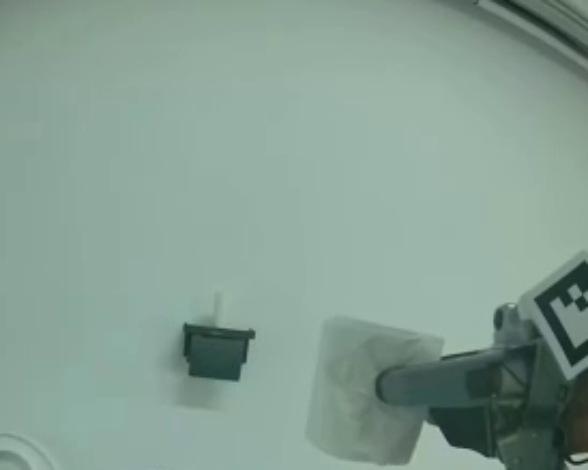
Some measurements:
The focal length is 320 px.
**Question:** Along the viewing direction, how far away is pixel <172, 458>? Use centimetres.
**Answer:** 71.7 cm.

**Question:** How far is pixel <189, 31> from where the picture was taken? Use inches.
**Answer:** 41.5 in.

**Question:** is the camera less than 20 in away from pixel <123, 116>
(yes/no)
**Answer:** No.

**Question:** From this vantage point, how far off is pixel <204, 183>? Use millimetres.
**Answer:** 928 mm.

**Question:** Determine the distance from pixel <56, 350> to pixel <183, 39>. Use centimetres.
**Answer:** 109.2 cm.

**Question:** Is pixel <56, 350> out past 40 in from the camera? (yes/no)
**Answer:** No.

